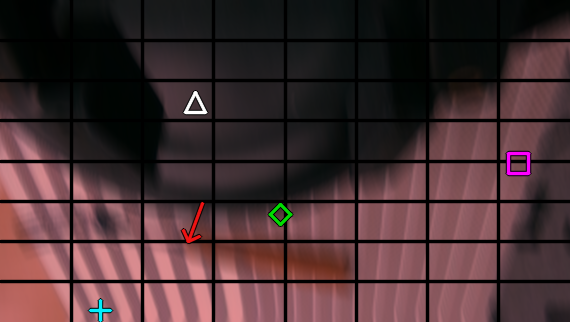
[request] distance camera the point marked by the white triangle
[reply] That's 17.7cm.
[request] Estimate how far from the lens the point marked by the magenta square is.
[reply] Approximately 16.7cm.
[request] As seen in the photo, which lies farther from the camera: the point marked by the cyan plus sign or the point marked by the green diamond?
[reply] the point marked by the cyan plus sign
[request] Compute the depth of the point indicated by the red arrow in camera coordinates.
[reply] Looks like 22.1cm.
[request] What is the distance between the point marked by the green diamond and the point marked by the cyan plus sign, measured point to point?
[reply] Around 18.3cm, point to point.
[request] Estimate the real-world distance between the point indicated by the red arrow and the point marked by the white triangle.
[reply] Close to 8.9cm.
